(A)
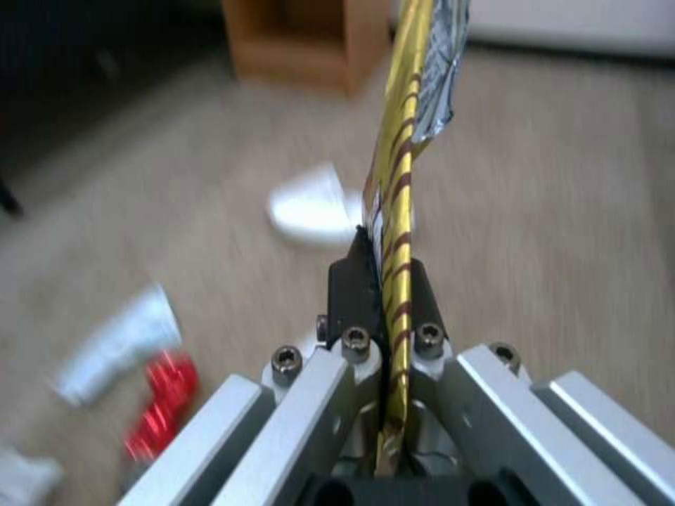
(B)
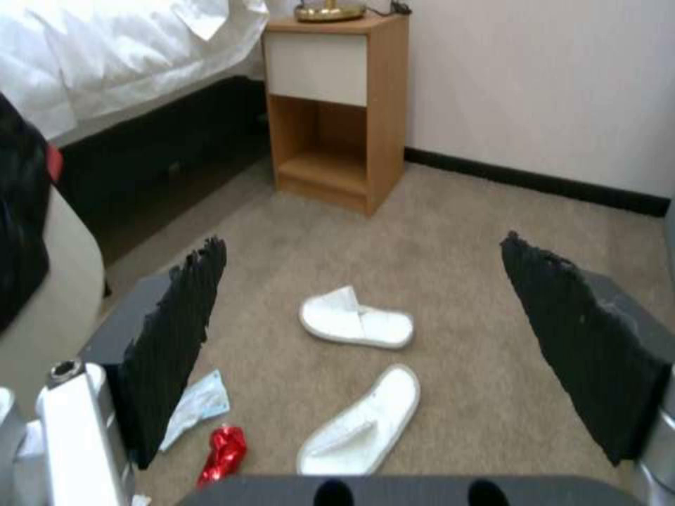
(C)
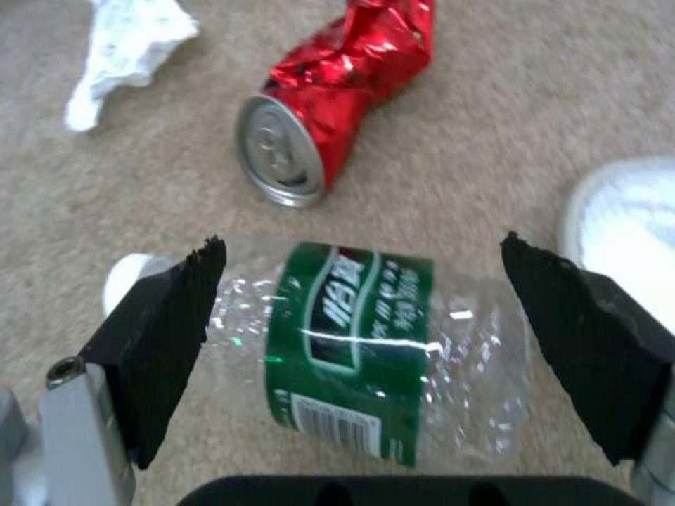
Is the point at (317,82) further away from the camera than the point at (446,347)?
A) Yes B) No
A
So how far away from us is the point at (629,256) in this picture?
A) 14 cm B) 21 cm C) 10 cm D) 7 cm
A
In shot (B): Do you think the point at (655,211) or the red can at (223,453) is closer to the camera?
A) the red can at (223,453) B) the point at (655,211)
A
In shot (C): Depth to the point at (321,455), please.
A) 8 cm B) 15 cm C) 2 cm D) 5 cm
B
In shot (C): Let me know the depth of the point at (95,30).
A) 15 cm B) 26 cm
B
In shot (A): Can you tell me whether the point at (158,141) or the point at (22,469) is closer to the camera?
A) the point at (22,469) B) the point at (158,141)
A
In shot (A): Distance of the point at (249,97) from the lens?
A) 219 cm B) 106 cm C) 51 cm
B
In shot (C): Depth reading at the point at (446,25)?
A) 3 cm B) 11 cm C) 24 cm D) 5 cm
C
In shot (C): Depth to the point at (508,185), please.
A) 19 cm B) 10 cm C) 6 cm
A
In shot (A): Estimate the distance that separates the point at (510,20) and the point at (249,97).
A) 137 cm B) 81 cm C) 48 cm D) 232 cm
B
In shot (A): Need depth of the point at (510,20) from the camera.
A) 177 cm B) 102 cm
B
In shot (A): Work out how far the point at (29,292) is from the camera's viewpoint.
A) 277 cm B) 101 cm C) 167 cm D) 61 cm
D
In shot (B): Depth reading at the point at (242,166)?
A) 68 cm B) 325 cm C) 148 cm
C
